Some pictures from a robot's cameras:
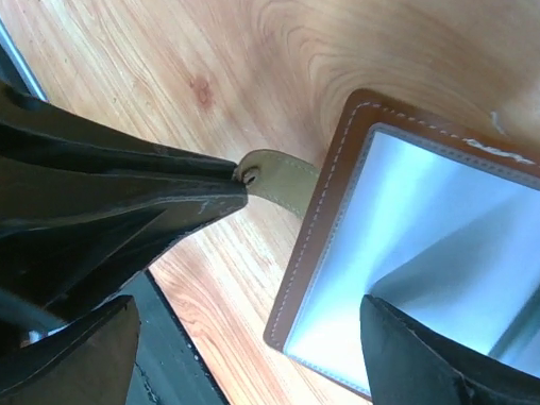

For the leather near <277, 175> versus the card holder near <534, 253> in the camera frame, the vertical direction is up.
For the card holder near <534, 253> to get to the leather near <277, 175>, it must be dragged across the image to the left.
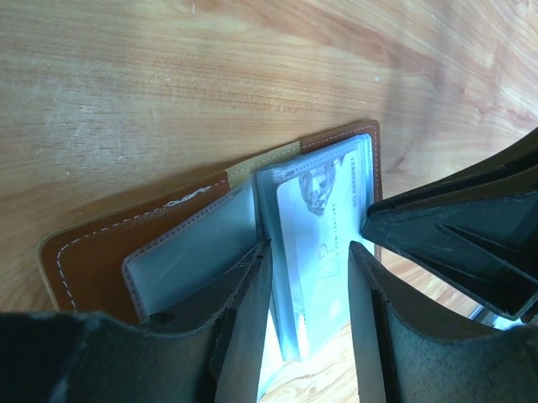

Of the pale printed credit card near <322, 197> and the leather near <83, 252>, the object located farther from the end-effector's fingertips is the leather.
